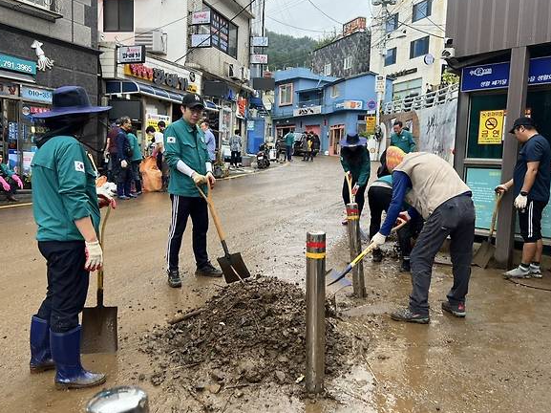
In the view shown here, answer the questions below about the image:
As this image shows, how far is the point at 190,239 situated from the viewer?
7.16 meters

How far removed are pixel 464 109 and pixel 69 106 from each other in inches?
209

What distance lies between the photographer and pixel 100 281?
328 centimetres

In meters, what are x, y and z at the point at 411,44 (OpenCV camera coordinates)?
(10.16, -12.13, 37.16)

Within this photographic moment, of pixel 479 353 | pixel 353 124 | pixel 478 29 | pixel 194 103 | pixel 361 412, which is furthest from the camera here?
pixel 353 124

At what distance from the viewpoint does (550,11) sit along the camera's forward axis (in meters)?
5.27

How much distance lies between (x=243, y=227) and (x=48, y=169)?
5.45 meters

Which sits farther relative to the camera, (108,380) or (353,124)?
(353,124)

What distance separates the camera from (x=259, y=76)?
31.9 meters

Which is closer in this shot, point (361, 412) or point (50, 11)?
point (361, 412)

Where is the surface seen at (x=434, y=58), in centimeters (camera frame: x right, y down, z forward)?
(960, -893, 3004)

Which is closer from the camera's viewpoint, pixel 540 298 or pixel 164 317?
pixel 164 317

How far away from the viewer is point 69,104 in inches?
114

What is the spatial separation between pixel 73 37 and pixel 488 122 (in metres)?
12.2

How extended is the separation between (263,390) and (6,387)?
1571mm

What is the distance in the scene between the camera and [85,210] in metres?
2.73

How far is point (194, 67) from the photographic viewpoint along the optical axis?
69.6 ft

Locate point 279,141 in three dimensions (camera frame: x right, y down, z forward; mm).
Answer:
(256, -4397, 33677)

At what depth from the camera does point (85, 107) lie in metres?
2.92

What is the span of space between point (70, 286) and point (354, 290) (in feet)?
9.22

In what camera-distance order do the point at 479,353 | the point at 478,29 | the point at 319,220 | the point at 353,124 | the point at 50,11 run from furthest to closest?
1. the point at 353,124
2. the point at 50,11
3. the point at 319,220
4. the point at 478,29
5. the point at 479,353

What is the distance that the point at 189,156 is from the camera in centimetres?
507

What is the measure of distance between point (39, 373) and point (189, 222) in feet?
17.6
